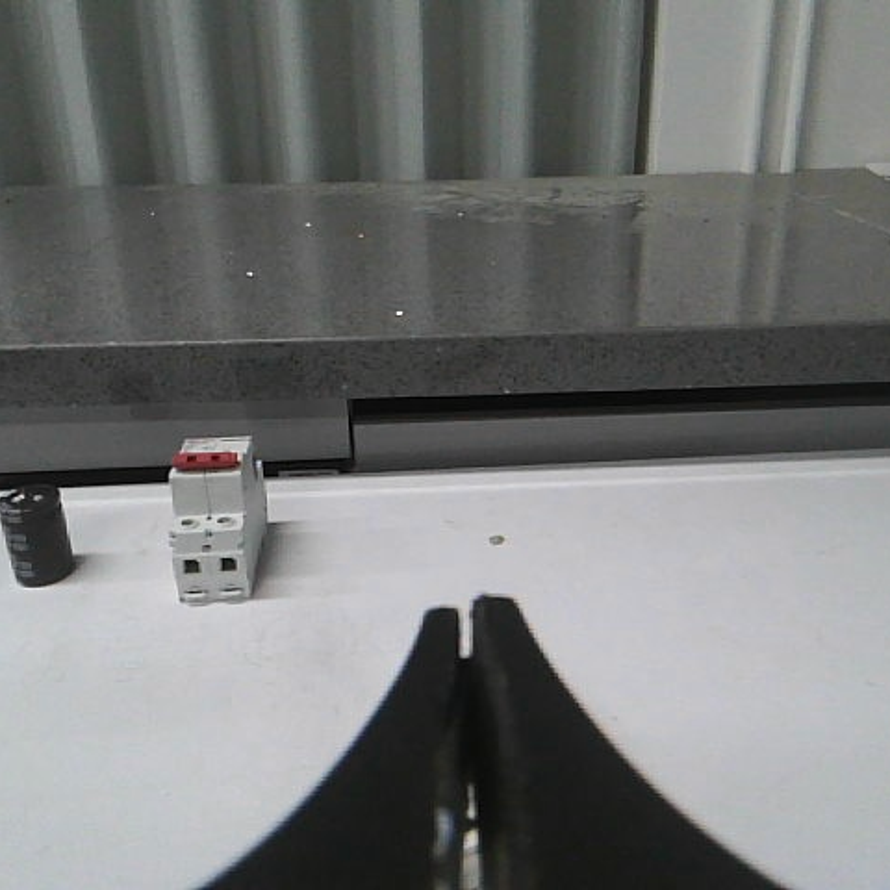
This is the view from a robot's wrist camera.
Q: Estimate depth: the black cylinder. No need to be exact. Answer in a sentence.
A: The range from the camera to the black cylinder is 47 cm.
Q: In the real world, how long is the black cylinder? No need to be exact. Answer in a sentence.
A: The object referred to as the black cylinder is roughly 5 cm long.
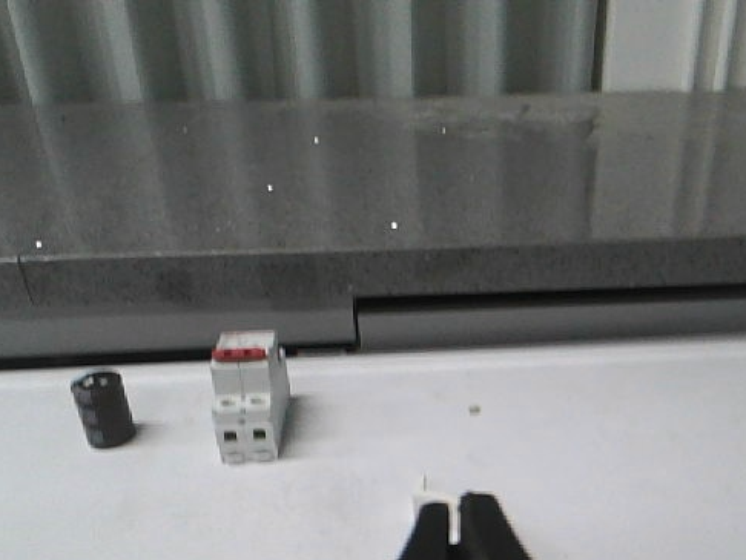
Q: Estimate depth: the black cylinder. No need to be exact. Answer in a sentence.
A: The range from the camera to the black cylinder is 48 cm.
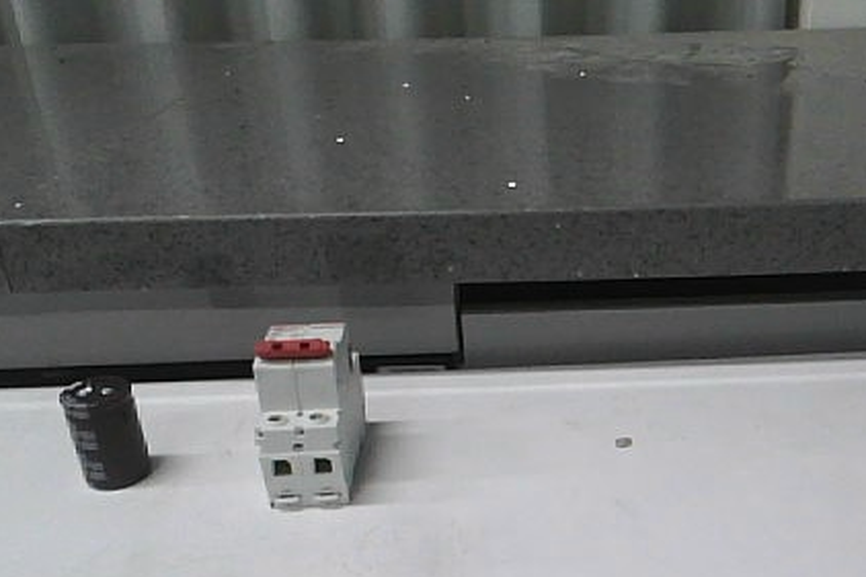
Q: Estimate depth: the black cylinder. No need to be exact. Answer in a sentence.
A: The range from the camera to the black cylinder is 46 cm.
